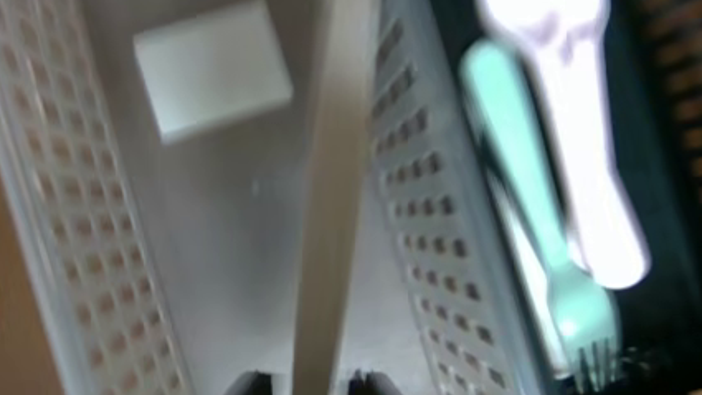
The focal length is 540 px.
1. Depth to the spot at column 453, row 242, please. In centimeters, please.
~17.3 cm
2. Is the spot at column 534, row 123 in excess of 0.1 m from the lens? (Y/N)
Y
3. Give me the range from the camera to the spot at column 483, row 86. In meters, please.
~0.235 m
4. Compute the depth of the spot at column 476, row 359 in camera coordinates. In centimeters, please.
~18.1 cm
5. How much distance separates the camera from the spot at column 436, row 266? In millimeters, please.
~195 mm
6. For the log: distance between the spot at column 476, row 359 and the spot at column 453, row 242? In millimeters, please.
~42 mm
